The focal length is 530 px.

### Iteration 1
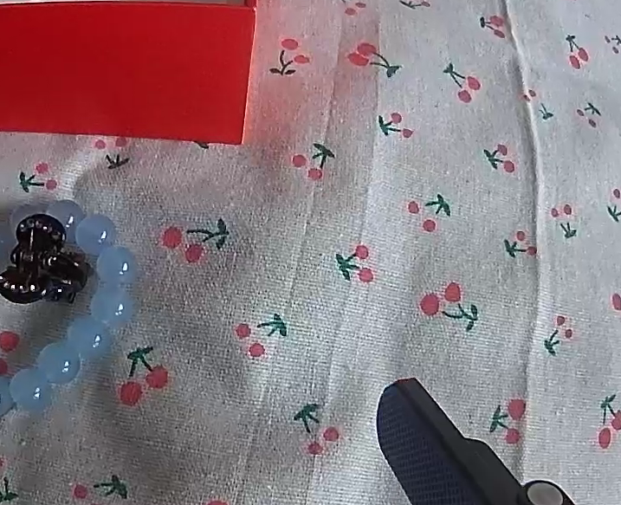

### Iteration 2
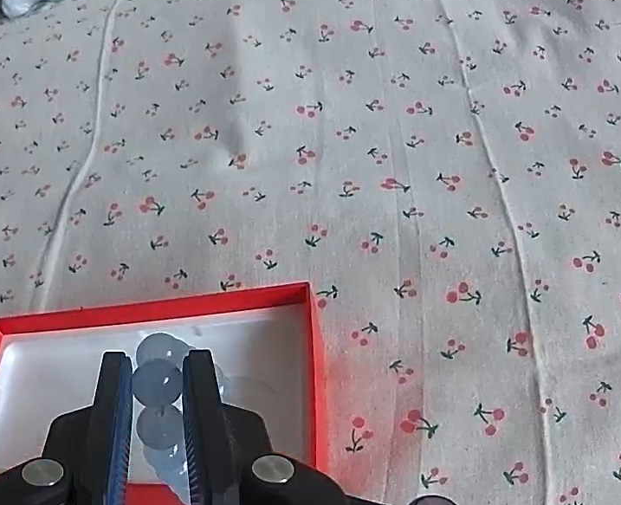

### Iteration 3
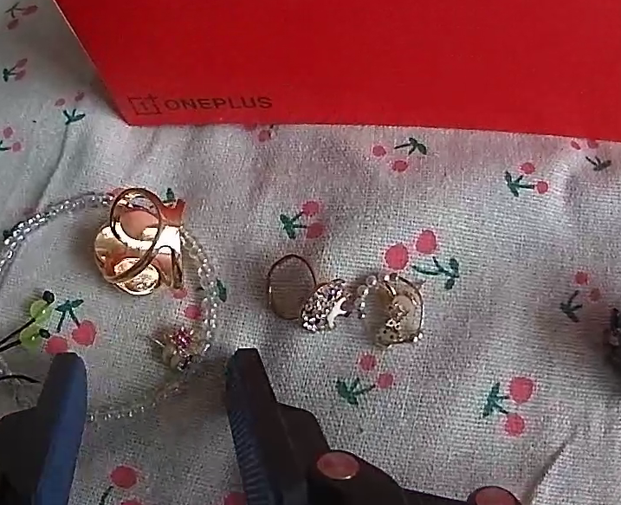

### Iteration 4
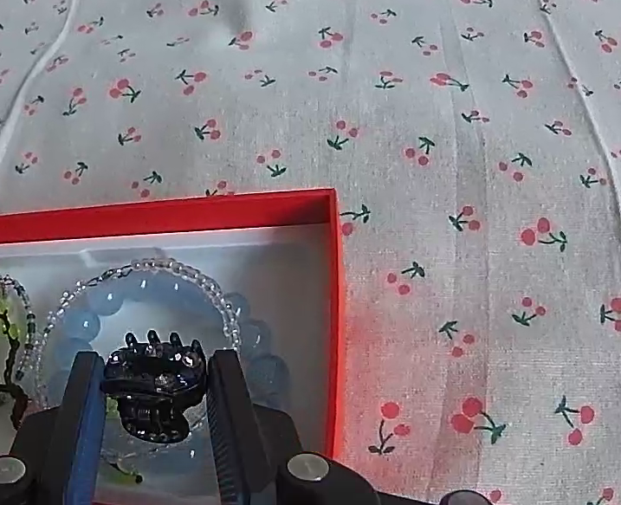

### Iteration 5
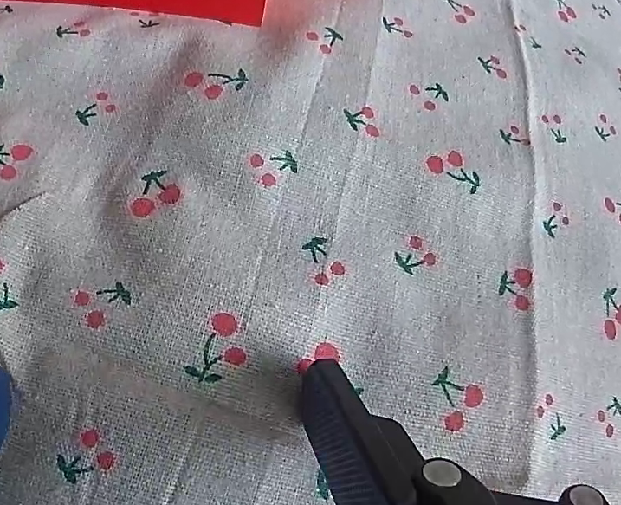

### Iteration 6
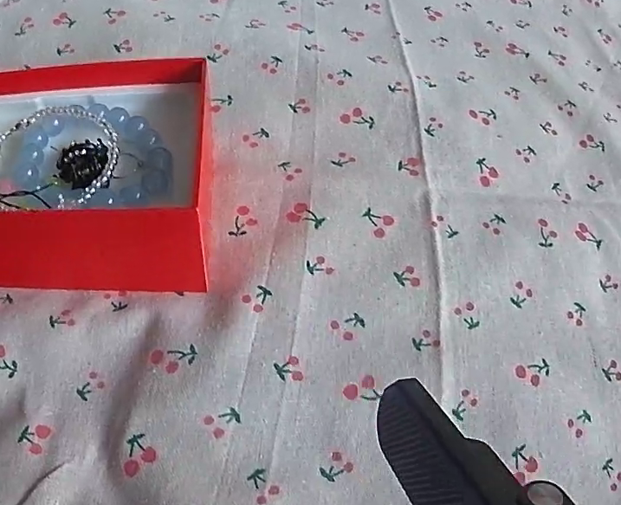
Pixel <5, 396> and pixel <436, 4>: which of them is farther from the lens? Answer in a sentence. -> That would be pixel <436, 4>.
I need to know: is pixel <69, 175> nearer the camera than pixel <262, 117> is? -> Yes
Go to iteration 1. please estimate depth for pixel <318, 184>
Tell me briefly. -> Looks like 6.3 inches.
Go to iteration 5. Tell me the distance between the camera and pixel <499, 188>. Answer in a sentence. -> The depth is 6.5 inches.
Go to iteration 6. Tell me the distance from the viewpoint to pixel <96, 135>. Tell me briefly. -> Around 8.9 inches.
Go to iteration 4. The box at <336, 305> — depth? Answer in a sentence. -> That's 5.2 inches.
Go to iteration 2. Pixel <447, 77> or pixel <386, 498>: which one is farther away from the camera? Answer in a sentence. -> The farther one is pixel <447, 77>.
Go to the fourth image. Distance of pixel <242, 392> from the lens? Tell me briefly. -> Maybe 4.1 inches.
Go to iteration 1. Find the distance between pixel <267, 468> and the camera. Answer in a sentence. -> The depth is 5.2 inches.
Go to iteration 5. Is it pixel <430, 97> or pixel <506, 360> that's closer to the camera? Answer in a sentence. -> Pixel <506, 360> is closer to the camera.
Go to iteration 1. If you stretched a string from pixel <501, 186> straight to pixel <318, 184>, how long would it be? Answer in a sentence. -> That's roughly 2.6 inches.
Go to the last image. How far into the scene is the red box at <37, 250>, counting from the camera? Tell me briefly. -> Roughly 7.7 inches.
